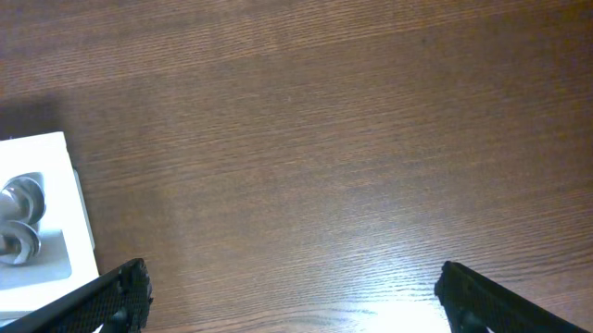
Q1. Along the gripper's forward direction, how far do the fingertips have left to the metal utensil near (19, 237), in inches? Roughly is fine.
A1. I'd say 5 inches.

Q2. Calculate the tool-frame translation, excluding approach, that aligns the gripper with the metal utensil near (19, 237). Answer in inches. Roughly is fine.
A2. It's 9 inches to the left and 3 inches down.

